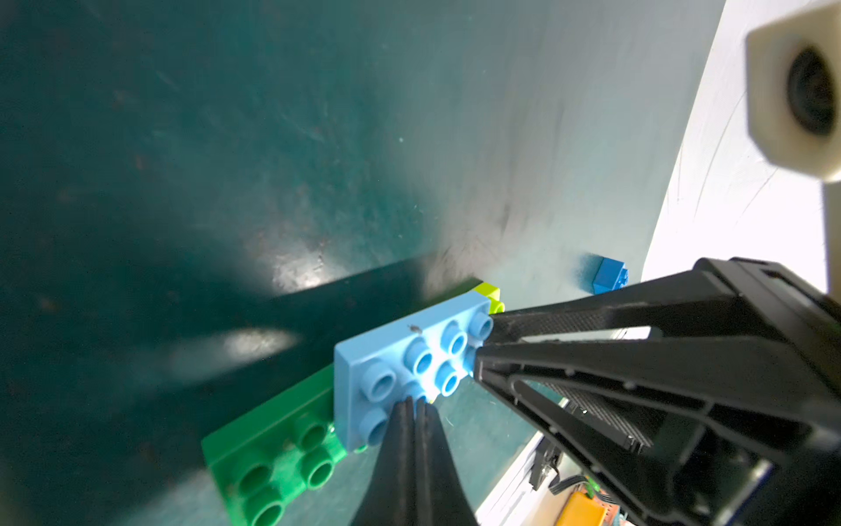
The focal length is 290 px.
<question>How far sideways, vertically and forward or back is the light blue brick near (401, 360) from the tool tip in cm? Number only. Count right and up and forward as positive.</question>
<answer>-0.5, 2.2, 0.4</answer>
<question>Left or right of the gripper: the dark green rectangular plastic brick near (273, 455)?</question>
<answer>left</answer>
